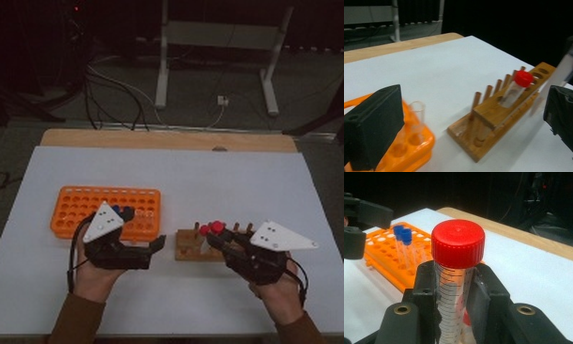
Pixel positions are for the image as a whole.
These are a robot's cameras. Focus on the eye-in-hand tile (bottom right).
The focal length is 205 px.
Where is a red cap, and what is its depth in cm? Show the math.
Pixel: (458, 243)
Opposite edges: (431, 243), (484, 243)
Apparent size = 484 - 431 = 53 px
True size ~ 1.7 cm
Depth = focal length * true size / apparent size = 205 * 1.7 / 53 = 6.6 cm
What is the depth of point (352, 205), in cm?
22.5
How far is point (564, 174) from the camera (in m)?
1.720
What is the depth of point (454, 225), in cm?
7.1
